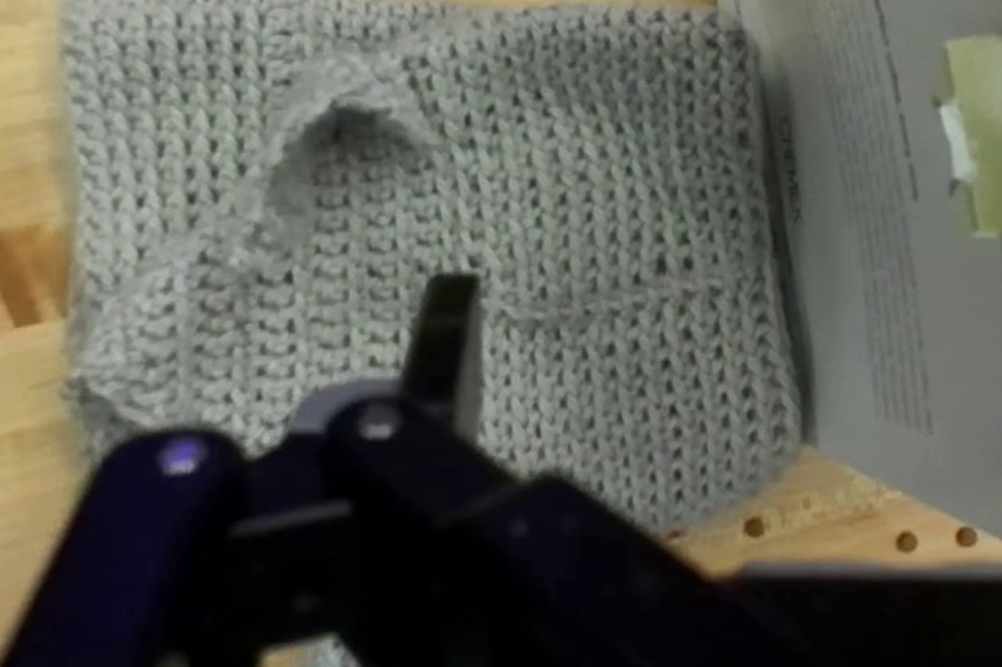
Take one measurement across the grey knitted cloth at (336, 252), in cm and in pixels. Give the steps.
Actual size ≈ 18.2 cm
Endpoints: (74, 239), (778, 275)
Size in the image = √((778 − 74)² + (275 − 239)²) = 705 px
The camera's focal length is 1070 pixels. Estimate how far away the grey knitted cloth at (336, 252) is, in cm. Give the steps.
Distance = focal length × actual size / size in the image = 1070 × 18.2 / 705 = 27.6 cm
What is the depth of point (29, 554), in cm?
28.3
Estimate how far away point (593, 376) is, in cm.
28.1
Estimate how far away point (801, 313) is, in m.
0.29
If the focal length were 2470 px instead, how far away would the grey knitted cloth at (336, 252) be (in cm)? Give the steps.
Distance = focal length × actual size / size in the image = 2470 × 18.2 / 705 = 63.8 cm
